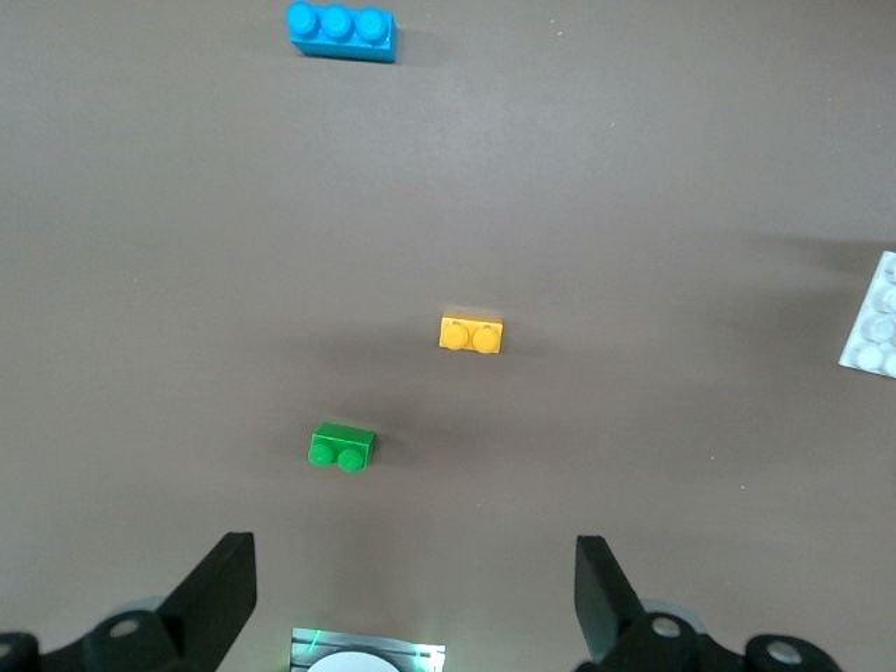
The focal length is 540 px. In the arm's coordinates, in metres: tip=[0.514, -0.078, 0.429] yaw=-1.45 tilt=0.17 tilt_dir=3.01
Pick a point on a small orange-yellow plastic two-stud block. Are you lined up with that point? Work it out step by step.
Small orange-yellow plastic two-stud block: at (465, 332)
Where the gripper would land: (459, 299)
Error right in the picture ≈ 0.007 m
Error up in the picture ≈ -0.027 m
Picture right, in the arm's axes = (cos(yaw), sin(yaw)) = (cos(-1.45), sin(-1.45)) = (0.121, -0.993)
Picture up, in the arm's axes = (-sin(yaw), cos(yaw)) = (0.993, 0.121)
Move = error right * picture right + error up * picture up = 0.007 * (0.121, -0.993) + (-0.027) * (0.993, 0.121) = (-0.026, -0.010) m
Goal = tip + move = (0.514, -0.078) + (-0.026, -0.010) = (0.488, -0.088) m
Length of the move = sqrt((-0.026)^2 + (-0.010)^2) = 0.028 m
Lined up (within 0.02 m)? 0.028 >= 0.02, so no
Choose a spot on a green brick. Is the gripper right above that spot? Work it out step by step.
Green brick: at (338, 444)
Where the gripper would land: (459, 299)
Error right in the picture ≈ -0.135 m
Error up in the picture ≈ -0.152 m
Picture right, in the arm's axes = (cos(yaw), sin(yaw)) = (cos(-1.45), sin(-1.45)) = (0.121, -0.993)
Picture up, in the arm's axes = (-sin(yaw), cos(yaw)) = (0.993, 0.121)
Move = error right * picture right + error up * picture up = -0.135 * (0.121, -0.993) + (-0.152) * (0.993, 0.121) = (-0.167, 0.116) m
Goal = tip + move = (0.514, -0.078) + (-0.167, 0.116) = (0.347, 0.038) m
Length of the move = sqrt((-0.167)^2 + 0.116^2) = 0.203 m
Lined up (within 0.02 m)? 0.203 >= 0.02, so no
